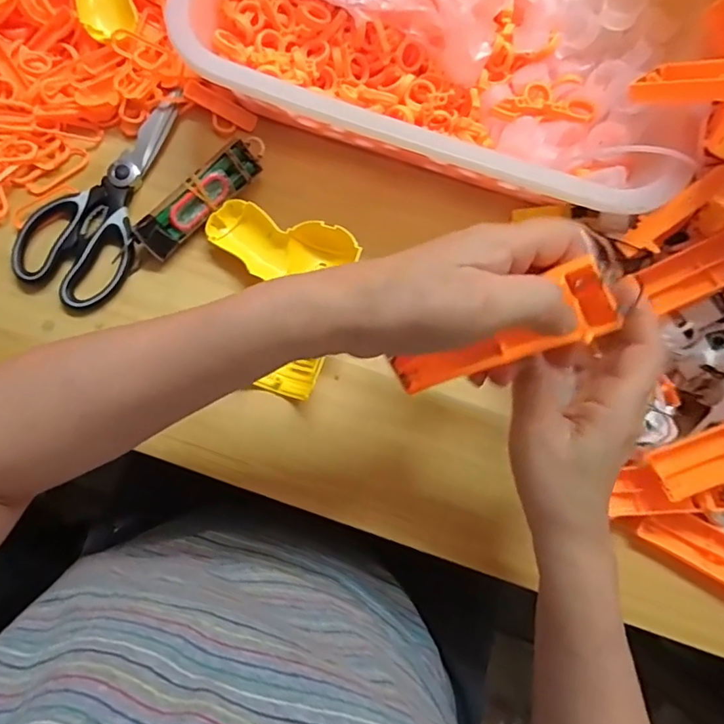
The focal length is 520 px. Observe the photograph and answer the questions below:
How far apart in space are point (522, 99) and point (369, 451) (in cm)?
29.6

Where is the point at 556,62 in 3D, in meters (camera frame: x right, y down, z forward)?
(0.154, -0.245, 0.427)

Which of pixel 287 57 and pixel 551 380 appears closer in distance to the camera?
pixel 551 380

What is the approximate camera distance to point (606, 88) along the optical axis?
1.347 ft

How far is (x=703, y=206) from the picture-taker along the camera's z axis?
356mm

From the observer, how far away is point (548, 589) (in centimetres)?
32.5

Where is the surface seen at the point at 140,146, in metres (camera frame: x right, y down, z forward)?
(-0.183, -0.178, 0.398)

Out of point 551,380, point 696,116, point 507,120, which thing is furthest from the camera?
point 507,120

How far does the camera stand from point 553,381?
29.1cm

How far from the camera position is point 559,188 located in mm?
383

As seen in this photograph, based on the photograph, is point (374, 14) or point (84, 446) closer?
point (84, 446)

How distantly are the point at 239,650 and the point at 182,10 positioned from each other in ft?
1.286

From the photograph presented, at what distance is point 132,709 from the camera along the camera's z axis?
0.718ft

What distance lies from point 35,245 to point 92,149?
93 millimetres

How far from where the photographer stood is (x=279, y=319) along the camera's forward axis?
227 millimetres

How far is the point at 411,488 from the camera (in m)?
0.406

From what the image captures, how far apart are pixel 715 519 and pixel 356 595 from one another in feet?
0.857

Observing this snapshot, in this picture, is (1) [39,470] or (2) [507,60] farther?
(2) [507,60]

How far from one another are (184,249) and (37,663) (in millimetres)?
283

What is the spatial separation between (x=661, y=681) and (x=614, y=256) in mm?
903

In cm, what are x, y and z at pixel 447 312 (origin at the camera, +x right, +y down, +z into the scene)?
(3.2, -2.1, 21.3)

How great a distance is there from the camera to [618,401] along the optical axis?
0.964 ft

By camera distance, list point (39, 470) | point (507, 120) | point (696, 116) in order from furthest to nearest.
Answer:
point (507, 120) > point (696, 116) > point (39, 470)
